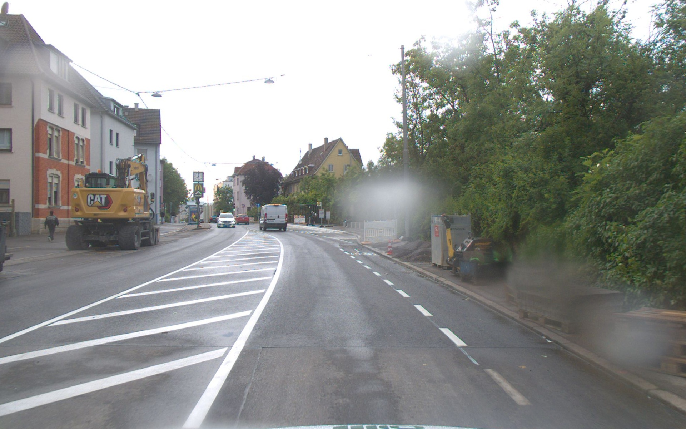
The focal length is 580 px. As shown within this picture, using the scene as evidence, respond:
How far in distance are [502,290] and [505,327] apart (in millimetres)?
3386

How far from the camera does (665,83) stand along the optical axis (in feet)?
43.6

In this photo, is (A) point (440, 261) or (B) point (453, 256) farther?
(A) point (440, 261)

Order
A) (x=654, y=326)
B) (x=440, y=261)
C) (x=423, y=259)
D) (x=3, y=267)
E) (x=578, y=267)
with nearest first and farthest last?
1. (x=654, y=326)
2. (x=578, y=267)
3. (x=3, y=267)
4. (x=440, y=261)
5. (x=423, y=259)

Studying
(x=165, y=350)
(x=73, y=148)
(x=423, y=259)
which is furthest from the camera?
(x=73, y=148)

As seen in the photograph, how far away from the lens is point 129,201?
2404 centimetres

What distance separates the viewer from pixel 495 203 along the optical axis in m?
18.5

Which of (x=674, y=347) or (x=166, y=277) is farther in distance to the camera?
(x=166, y=277)

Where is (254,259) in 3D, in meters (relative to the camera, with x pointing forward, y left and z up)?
(19.70, 3.22, -1.58)

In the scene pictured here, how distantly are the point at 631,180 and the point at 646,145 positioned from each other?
571 millimetres

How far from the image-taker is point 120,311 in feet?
30.0

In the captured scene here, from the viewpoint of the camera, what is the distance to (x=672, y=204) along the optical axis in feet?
25.3

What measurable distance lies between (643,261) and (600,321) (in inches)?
54.7

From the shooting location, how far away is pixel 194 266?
55.1ft

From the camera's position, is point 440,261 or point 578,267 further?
point 440,261

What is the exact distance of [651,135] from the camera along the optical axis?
927cm

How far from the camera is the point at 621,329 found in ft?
19.3

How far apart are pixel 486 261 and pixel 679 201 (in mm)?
5712

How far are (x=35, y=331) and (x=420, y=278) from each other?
9011 mm

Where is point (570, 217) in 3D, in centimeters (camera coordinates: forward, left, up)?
(1145, -440, -13)

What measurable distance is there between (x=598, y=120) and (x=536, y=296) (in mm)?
7542

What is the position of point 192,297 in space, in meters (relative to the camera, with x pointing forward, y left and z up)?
(10.41, 2.82, -1.49)

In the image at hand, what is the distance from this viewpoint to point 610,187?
9908 mm
